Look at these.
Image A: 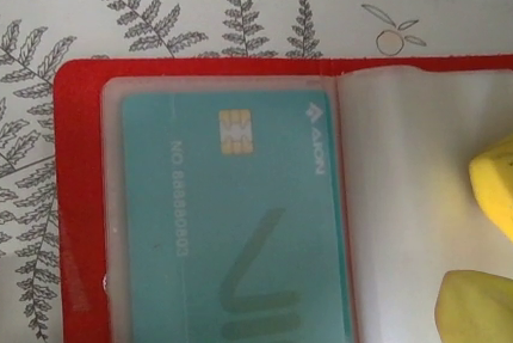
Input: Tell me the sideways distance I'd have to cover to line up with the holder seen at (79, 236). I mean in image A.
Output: Left: 3.0 centimeters.
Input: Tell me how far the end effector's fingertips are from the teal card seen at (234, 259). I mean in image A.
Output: 2.0 centimeters.
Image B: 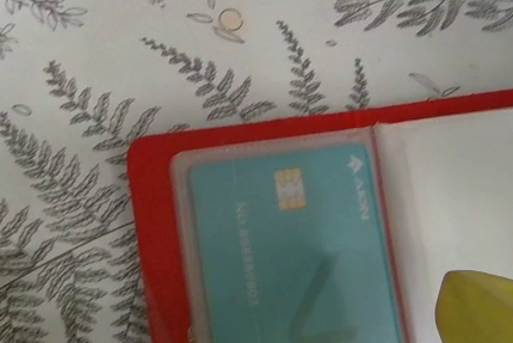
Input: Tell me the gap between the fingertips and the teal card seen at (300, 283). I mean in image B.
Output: 4.2 centimeters.
